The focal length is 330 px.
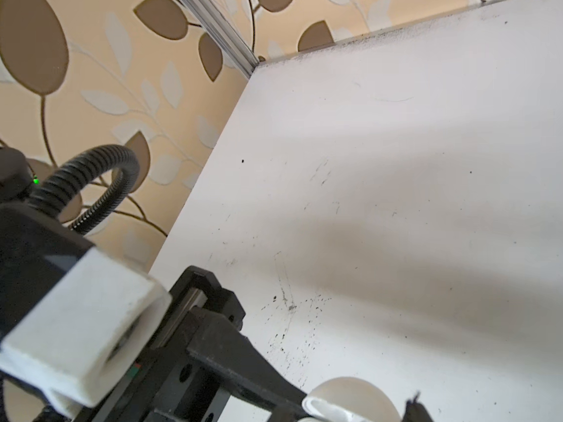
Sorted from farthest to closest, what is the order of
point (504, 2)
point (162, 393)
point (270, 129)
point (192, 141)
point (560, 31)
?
point (192, 141)
point (270, 129)
point (504, 2)
point (560, 31)
point (162, 393)

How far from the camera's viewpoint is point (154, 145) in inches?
28.07

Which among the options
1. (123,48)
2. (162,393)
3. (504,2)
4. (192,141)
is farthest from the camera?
(192,141)

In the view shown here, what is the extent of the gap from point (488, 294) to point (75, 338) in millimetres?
290

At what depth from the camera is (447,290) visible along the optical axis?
285mm

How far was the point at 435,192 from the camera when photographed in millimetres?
342

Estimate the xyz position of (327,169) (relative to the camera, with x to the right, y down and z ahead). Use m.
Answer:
(0.069, -0.054, 0.472)

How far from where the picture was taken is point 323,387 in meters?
0.141

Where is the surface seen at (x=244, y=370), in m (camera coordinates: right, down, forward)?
(-0.015, 0.068, 0.154)

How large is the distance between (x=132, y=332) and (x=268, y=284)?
0.334 m

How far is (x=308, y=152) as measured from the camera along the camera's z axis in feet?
1.698

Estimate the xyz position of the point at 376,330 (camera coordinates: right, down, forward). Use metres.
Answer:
(0.096, 0.112, 0.313)

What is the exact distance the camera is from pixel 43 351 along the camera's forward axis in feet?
0.294

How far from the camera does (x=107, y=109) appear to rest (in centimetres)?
65.9

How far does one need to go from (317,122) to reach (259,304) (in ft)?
0.926

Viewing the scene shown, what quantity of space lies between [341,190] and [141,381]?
0.329 metres

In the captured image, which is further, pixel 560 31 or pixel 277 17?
pixel 277 17

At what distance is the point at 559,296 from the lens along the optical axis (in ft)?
0.736

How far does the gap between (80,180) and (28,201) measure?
0.66 inches

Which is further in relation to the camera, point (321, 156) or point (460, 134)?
point (321, 156)

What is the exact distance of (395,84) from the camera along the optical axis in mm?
467

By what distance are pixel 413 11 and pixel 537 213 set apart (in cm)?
40.1

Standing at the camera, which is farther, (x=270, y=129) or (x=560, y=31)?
(x=270, y=129)
